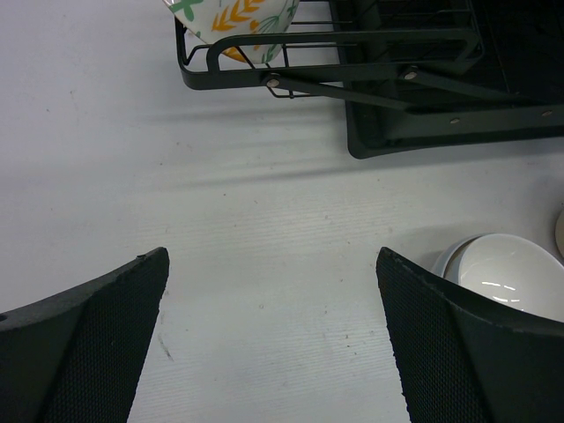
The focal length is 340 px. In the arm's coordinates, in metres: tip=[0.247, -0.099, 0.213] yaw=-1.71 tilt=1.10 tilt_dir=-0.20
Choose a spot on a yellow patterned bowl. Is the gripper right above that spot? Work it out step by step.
Yellow patterned bowl: pixel (214, 19)
Going straight down, the gripper lands at: (252, 290)
Error right in the image: about -0.033 m
Error up in the image: about 0.147 m
Image right, in the arm's axes = (cos(yaw), sin(yaw)) = (cos(-1.71), sin(-1.71)) = (-0.139, -0.990)
Image up, in the arm's axes = (-sin(yaw), cos(yaw)) = (0.990, -0.139)
Move = error right * image right + error up * image up = -0.033 * (-0.139, -0.990) + 0.147 * (0.990, -0.139) = (0.150, 0.012) m
Goal = tip + move = (0.247, -0.099) + (0.150, 0.012) = (0.397, -0.087) m
Distance to move = sqrt(0.150^2 + 0.012^2) = 0.150 m
Lined up (within 0.02 m)? 0.150 >= 0.02, so no
